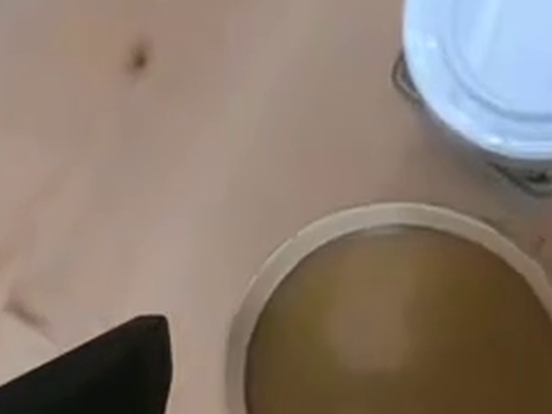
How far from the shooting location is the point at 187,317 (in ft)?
0.81

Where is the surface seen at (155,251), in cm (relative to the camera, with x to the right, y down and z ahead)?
(-3.9, 1.5, 25.1)

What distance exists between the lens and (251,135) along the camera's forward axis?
243 millimetres

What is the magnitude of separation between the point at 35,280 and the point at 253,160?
8.8 centimetres

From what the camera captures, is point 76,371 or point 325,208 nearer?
point 76,371

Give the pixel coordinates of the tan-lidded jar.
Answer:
(403,374)

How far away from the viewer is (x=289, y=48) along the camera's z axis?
23.9 centimetres

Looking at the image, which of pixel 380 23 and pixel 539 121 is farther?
pixel 380 23

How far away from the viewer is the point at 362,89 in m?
0.23

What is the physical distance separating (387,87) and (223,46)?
0.06 metres

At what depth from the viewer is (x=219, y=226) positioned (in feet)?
0.80

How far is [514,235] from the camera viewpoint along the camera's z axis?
220 millimetres

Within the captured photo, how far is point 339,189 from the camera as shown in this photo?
23.4 cm

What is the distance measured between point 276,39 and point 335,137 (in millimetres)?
38

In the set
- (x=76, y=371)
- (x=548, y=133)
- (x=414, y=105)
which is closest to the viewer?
(x=76, y=371)

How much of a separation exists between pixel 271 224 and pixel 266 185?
0.01 meters

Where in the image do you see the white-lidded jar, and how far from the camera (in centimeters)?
(544,19), 11.7 centimeters

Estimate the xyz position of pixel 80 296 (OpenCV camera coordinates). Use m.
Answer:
(-0.066, 0.031, 0.258)

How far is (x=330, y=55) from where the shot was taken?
0.24m
